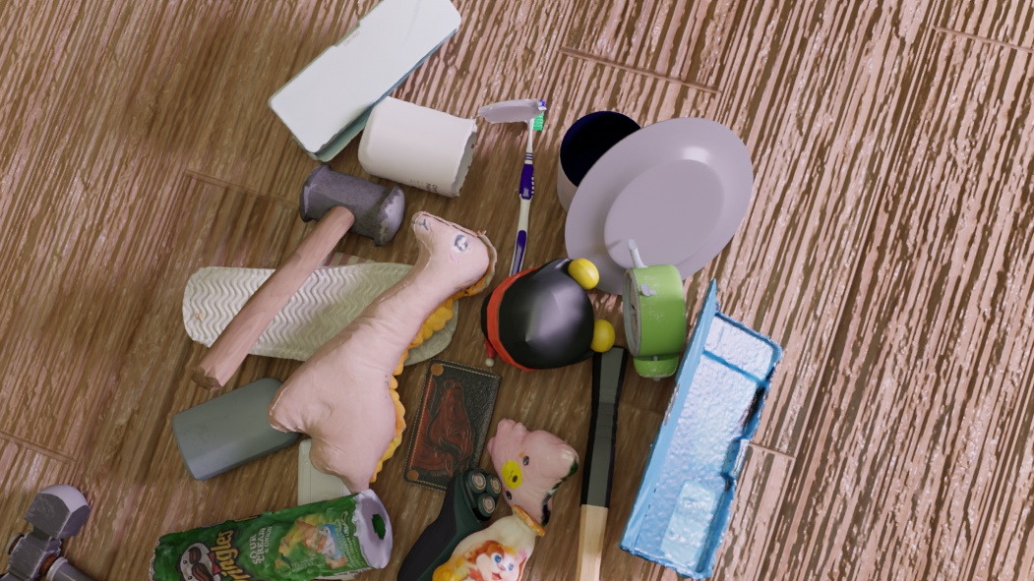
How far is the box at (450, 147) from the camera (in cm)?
86.8
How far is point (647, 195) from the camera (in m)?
0.795
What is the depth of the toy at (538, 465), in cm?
83.1
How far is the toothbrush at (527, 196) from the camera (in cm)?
88.9
